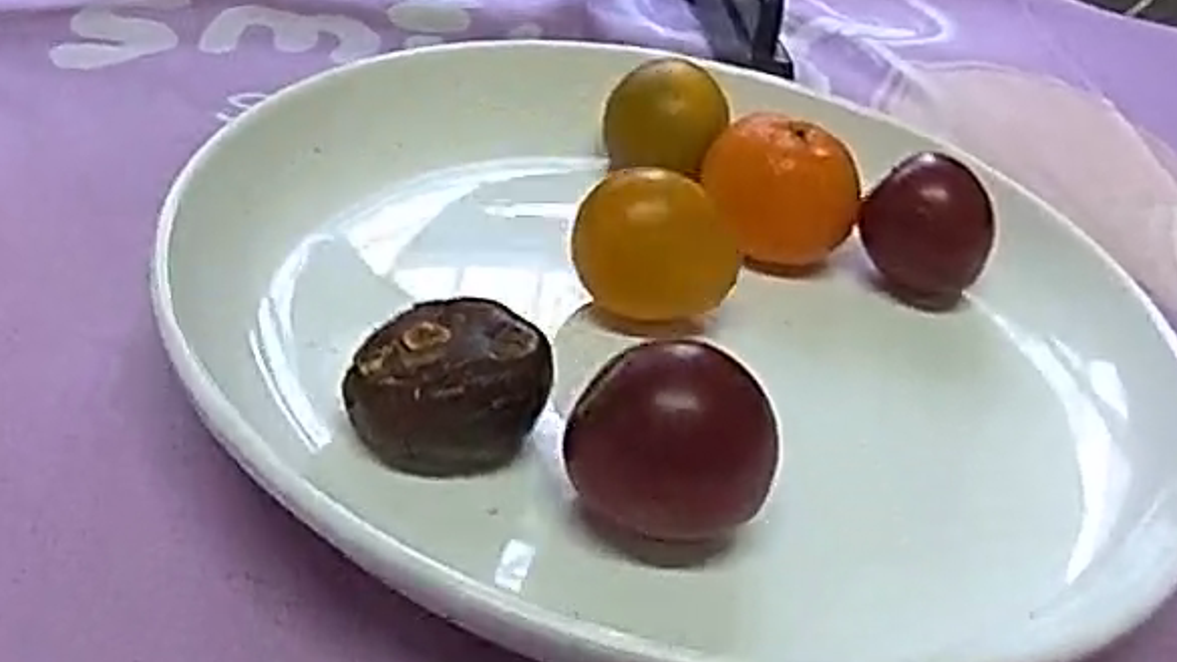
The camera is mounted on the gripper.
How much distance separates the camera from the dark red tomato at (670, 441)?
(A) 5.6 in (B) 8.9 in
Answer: (B)
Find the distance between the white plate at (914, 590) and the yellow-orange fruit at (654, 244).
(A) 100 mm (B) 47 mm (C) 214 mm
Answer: (A)
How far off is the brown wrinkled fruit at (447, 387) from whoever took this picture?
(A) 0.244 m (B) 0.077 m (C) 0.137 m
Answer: (A)
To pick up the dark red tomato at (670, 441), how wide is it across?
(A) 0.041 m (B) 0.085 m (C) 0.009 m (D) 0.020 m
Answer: (A)
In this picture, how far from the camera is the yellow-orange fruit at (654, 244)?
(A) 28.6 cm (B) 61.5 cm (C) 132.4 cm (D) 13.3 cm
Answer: (A)
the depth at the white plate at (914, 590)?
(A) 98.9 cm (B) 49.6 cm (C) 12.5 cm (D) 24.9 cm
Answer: (D)
